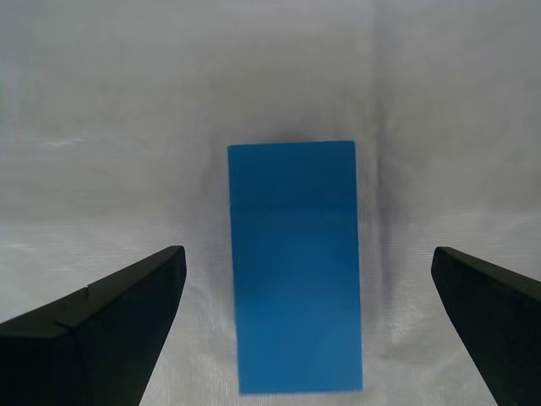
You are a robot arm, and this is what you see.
Measured from the camera, the spot at (173, 192) is 138mm away.
Comparing how far the spot at (257, 250) and the spot at (472, 106) are from the camera, the nearer is the spot at (257, 250).
The distance from the camera to the spot at (87, 76) is 138mm.
